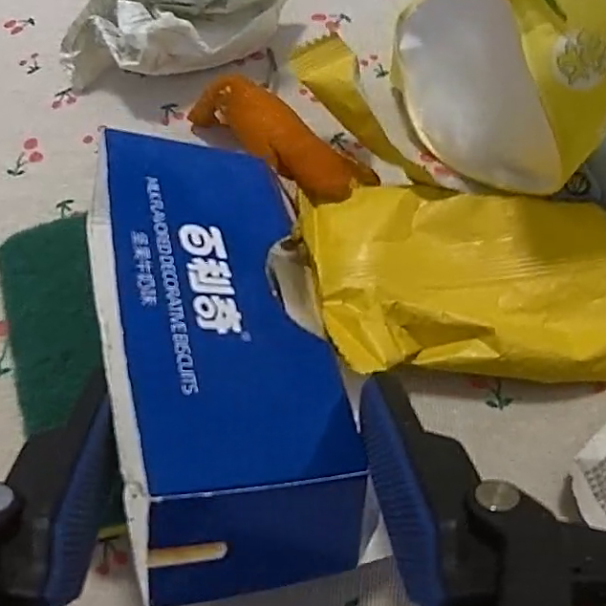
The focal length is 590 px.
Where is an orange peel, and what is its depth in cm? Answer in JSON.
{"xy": [286, 136], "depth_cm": 18.7}
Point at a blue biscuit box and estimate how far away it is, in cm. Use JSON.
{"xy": [214, 346], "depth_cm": 10.9}
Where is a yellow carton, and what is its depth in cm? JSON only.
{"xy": [553, 59], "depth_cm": 12.4}
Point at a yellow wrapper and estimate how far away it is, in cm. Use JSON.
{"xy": [477, 289], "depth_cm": 15.8}
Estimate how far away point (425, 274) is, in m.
0.161
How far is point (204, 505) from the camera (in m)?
0.090
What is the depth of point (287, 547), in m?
0.103
